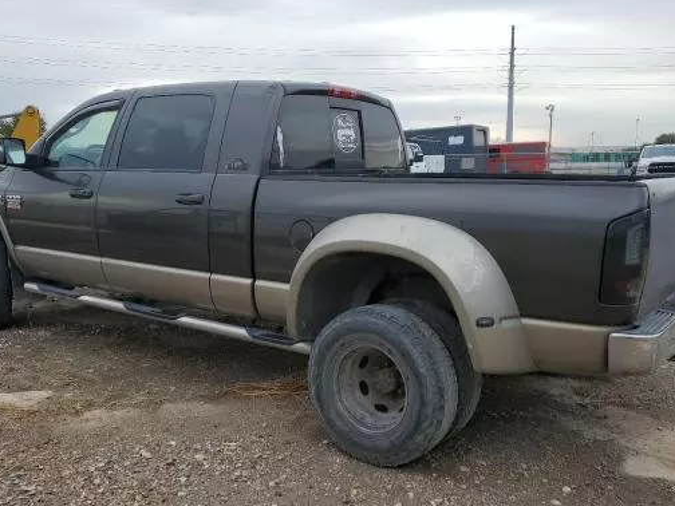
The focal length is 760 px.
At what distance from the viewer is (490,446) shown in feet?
12.8

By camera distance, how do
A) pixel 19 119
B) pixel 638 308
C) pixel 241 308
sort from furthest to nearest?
pixel 19 119, pixel 241 308, pixel 638 308

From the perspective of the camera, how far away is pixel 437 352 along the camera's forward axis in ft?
11.3

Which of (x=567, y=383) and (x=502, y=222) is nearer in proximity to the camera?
(x=502, y=222)

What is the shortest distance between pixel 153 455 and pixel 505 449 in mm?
1773

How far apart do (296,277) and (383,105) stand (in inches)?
82.0

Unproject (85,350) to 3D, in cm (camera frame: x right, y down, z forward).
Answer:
(-191, 74, 576)

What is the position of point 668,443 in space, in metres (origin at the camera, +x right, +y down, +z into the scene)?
(1.74, 1.00, 3.99)

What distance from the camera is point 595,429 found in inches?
165

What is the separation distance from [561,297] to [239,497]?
164cm

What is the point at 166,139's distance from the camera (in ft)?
15.9

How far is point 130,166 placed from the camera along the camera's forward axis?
4977mm

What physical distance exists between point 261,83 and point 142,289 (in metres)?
1.54

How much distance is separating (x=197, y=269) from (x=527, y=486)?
221cm

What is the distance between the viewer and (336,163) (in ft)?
16.0

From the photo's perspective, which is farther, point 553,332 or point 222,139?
point 222,139

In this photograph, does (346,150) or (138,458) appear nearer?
(138,458)

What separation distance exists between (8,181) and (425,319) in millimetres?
3876

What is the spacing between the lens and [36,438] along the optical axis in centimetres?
397

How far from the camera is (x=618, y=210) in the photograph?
3034 millimetres

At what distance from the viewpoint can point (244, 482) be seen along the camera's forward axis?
3.48 m

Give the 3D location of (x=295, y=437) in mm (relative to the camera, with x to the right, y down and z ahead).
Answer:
(-222, 969, 3994)

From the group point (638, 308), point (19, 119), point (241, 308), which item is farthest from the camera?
point (19, 119)
